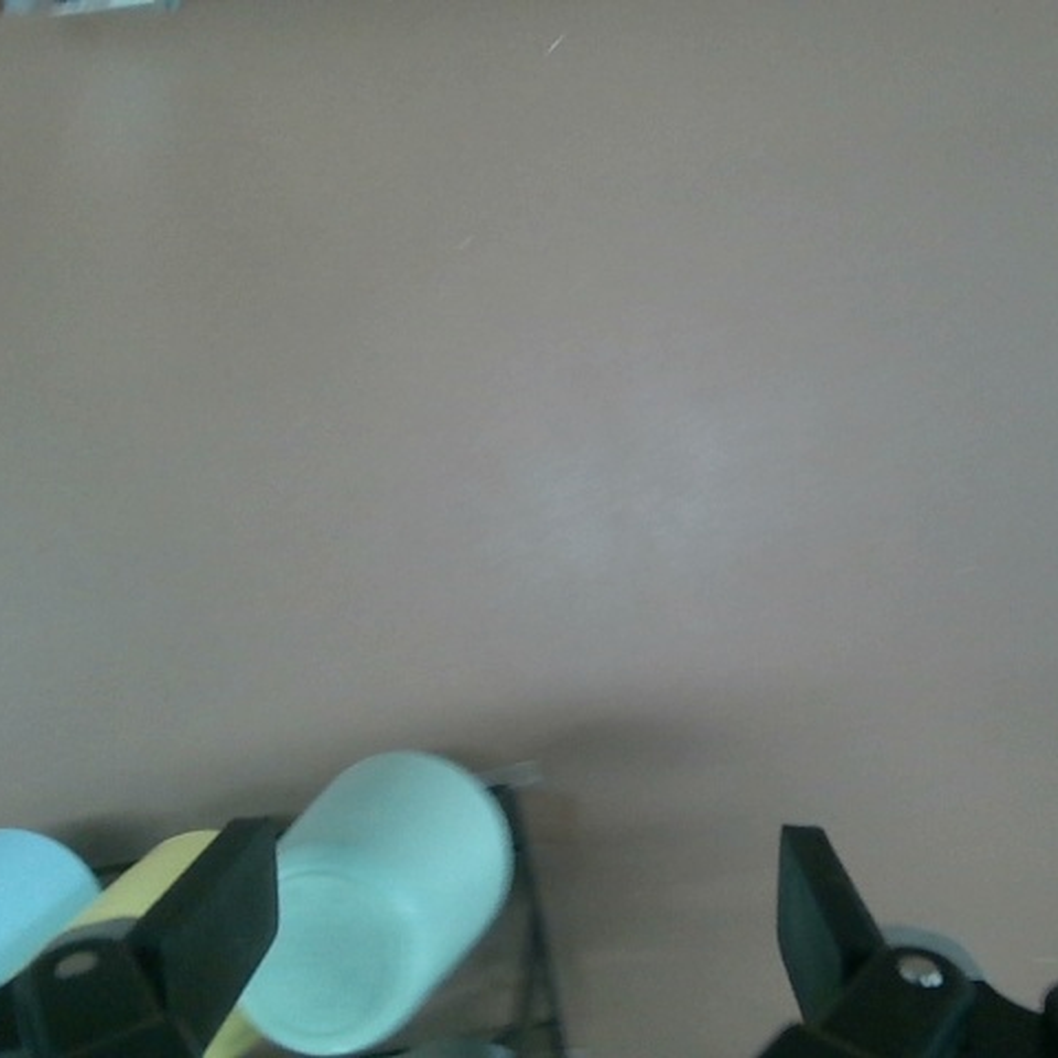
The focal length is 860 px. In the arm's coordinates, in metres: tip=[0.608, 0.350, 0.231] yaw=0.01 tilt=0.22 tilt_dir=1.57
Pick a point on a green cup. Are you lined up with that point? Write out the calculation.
Green cup: pixel (380, 904)
Spot straight below the gripper: (563, 714)
Gap right in the image ~ -0.046 m
Gap up in the image ~ -0.034 m
Image right, in the arm's axes = (cos(yaw), sin(yaw)) = (cos(0.01), sin(0.01)) = (1.000, 0.010)
Image up, in the arm's axes = (-sin(yaw), cos(yaw)) = (-0.010, 1.000)
Move = gap right * image right + gap up * image up = -0.046 * (1.000, 0.010) + (-0.034) * (-0.010, 1.000) = (-0.046, -0.034) m
Goal = tip + move = (0.608, 0.350) + (-0.046, -0.034) = (0.562, 0.316) m
Length of the move = sqrt((-0.046)**2 + (-0.034)**2) = 0.057 m
Lined up (within 0.02 m)? 0.057 >= 0.02, so no
